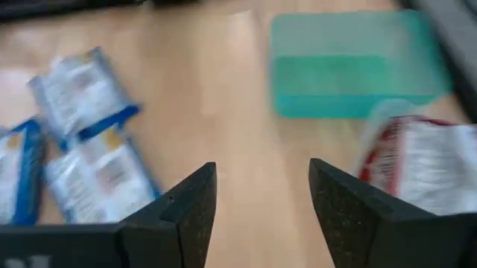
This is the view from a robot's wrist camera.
Does the left side of the frame lie nearer to the translucent green plastic bin at pixel <355, 59> than the right side does?
=> no
For the packet at pixel <82, 99> to be deleted by the crop, which half of the frame should be trimmed off, left or right?
=> left
To close the horizontal gap between the packet at pixel <82, 99> and the gripper by moving only the packet at pixel <82, 99>, should it be shifted right or left?
=> right
